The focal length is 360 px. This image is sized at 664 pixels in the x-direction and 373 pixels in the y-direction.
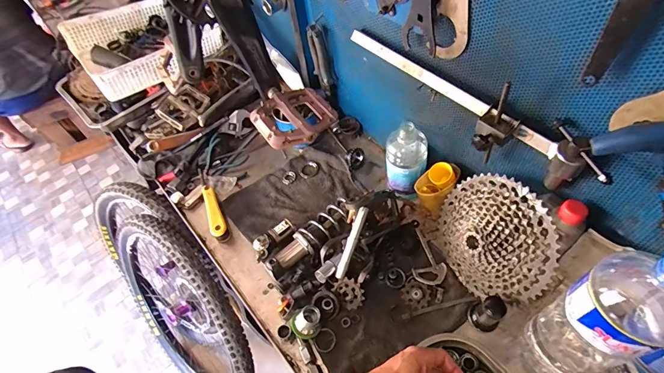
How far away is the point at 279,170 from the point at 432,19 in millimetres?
449

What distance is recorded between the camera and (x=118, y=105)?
878 millimetres

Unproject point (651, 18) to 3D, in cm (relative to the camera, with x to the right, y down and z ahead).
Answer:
(29.0, -15.2, 32.7)

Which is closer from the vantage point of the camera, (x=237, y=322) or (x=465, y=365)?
(x=465, y=365)

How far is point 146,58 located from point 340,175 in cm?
51.2

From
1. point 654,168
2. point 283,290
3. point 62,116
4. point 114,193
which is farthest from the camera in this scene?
point 62,116

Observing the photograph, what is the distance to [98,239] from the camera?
177.2 centimetres

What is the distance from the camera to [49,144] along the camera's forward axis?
214.2 cm

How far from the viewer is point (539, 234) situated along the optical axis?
0.49 meters

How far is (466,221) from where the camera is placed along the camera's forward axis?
566 millimetres

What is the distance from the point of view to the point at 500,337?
0.56m

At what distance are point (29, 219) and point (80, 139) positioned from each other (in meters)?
0.51

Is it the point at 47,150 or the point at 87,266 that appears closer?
the point at 87,266

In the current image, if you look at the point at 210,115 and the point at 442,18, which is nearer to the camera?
the point at 442,18

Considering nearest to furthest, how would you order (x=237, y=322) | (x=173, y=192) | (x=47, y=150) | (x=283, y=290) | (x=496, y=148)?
(x=496, y=148) → (x=283, y=290) → (x=173, y=192) → (x=237, y=322) → (x=47, y=150)

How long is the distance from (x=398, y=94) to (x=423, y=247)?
0.927ft

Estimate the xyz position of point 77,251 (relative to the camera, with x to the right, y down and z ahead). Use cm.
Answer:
(-122.2, 31.3, 173.0)

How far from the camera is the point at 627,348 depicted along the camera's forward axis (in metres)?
0.35

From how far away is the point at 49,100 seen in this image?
1.80 meters

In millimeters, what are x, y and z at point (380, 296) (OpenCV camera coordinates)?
(81, 186, 607)

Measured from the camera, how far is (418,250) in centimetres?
65.4

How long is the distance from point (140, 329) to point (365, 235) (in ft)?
4.28

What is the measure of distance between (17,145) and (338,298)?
99.98 inches
